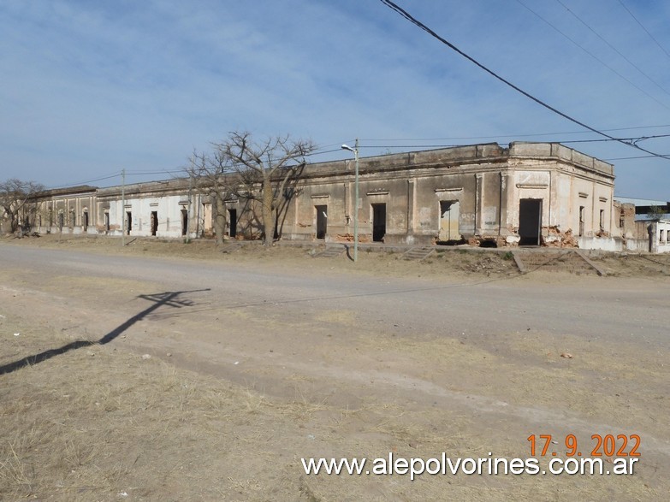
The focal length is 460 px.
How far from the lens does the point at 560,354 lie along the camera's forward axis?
638 centimetres

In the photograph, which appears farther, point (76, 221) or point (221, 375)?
point (76, 221)

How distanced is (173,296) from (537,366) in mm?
9014

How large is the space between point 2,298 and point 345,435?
37.3 feet

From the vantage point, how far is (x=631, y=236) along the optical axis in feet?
102

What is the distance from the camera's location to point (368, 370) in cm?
579

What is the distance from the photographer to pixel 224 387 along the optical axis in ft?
16.6

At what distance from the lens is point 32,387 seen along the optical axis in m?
4.86

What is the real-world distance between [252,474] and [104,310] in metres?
8.24

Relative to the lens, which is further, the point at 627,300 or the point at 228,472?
the point at 627,300

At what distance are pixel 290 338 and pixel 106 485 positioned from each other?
453 centimetres

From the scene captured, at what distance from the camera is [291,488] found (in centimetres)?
300

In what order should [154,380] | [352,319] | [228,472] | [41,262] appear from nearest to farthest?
1. [228,472]
2. [154,380]
3. [352,319]
4. [41,262]

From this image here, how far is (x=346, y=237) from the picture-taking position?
27.3m

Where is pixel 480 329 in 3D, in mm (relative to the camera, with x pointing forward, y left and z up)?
(7949, -2541, -1375)

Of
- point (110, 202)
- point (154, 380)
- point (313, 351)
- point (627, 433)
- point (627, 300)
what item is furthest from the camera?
point (110, 202)

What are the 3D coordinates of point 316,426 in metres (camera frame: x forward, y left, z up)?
(4.09, 0.17, -1.58)

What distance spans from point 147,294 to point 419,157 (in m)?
17.2

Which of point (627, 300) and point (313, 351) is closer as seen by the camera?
point (313, 351)

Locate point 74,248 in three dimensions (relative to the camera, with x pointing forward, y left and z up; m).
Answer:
(36.41, 20.81, 0.21)

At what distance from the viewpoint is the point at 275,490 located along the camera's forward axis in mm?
2973

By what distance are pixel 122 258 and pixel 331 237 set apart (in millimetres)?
11974

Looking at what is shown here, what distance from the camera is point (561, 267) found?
1792cm
